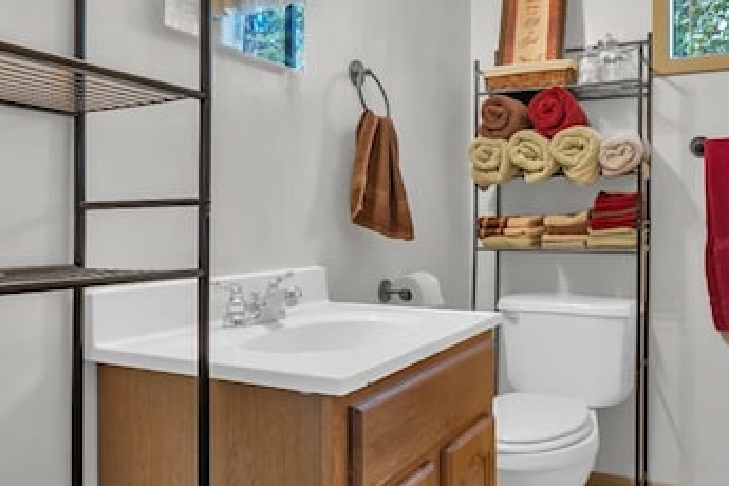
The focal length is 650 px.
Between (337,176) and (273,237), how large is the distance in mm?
318

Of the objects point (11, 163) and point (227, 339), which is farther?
point (227, 339)

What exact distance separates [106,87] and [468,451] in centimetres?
95

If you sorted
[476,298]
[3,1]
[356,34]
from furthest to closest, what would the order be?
1. [476,298]
2. [356,34]
3. [3,1]

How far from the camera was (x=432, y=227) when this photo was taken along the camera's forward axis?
237cm

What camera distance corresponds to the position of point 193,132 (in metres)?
1.39

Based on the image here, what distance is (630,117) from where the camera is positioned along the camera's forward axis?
234 cm

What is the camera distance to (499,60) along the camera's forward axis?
248 cm

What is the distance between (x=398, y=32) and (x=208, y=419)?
1.54m

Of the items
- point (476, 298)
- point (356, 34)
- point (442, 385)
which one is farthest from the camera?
point (476, 298)

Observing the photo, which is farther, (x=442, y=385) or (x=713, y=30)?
(x=713, y=30)

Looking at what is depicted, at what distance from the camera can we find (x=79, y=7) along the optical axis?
3.76ft

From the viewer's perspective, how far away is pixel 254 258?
5.15 ft

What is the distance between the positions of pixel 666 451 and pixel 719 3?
1670mm

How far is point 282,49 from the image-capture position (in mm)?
1613

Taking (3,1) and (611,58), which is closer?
(3,1)

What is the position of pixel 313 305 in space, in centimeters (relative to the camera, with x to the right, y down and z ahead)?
(-12, 16, 169)

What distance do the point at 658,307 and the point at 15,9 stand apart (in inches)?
83.3

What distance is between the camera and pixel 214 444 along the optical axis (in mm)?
1081

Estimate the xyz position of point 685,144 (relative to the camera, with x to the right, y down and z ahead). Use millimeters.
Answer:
(1168, -357, 2228)

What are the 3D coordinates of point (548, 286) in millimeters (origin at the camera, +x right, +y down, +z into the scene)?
(725, 170, 2476)

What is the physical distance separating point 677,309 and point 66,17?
2074 mm

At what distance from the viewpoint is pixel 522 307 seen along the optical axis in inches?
89.4
